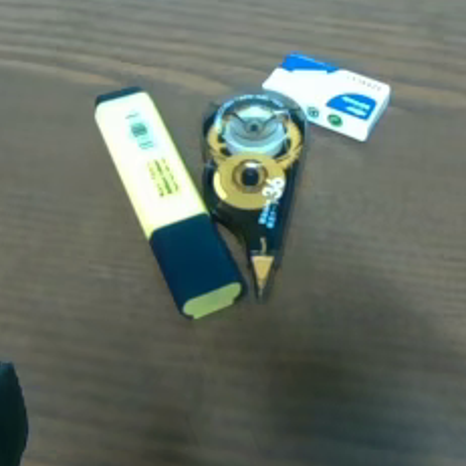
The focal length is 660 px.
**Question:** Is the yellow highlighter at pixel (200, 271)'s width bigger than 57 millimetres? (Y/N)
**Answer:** N

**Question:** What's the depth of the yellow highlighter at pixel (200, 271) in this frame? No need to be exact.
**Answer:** About 235 millimetres from the camera.

